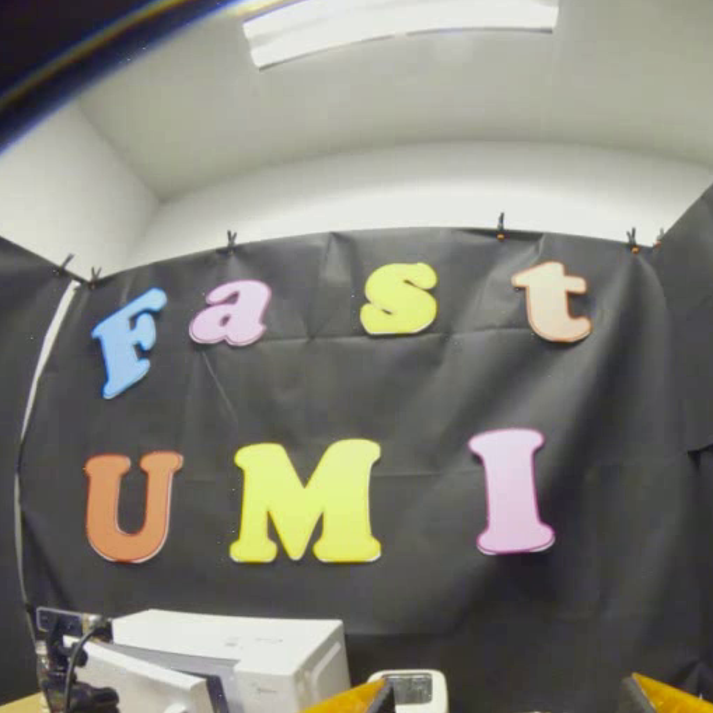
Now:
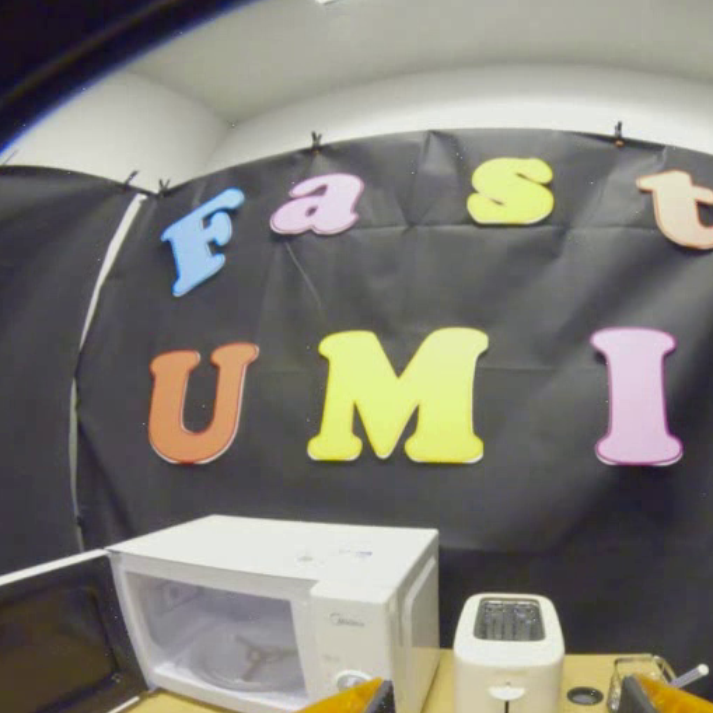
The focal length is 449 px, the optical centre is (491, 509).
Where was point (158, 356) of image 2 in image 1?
[92, 458]
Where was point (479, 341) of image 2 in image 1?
[373, 451]
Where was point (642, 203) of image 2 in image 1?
[516, 301]
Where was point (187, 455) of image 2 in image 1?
[123, 554]
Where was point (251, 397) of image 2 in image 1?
[177, 503]
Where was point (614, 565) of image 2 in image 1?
[506, 640]
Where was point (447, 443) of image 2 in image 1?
[349, 544]
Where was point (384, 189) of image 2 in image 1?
[288, 299]
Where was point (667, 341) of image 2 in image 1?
[536, 438]
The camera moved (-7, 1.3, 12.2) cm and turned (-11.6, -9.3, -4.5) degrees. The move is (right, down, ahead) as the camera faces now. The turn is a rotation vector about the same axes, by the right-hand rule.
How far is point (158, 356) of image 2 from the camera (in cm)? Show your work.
In image 1: (92, 458)
Lens distortion: too large to triangulate
Estimated depth ≈ 83.1 cm
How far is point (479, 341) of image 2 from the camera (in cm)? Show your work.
In image 1: (373, 451)
Lens distortion: too large to triangulate
Estimated depth ≈ 85.0 cm
